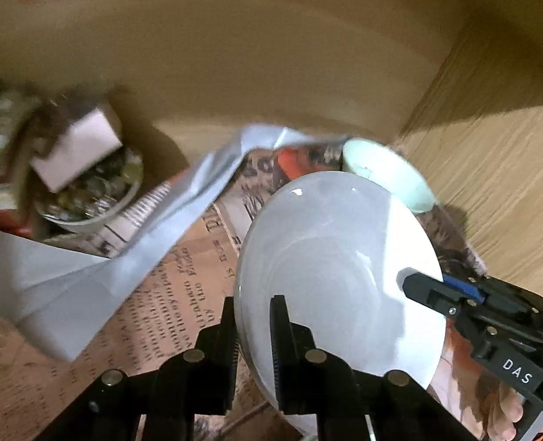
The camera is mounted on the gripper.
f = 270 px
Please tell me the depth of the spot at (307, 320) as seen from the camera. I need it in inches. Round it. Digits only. 6
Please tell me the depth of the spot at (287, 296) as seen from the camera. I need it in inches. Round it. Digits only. 6
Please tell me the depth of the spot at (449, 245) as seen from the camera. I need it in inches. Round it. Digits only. 14
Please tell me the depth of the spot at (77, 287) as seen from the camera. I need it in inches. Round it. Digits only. 7
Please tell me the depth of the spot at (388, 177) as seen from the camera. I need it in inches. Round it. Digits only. 15
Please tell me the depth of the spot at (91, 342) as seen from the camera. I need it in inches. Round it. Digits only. 6
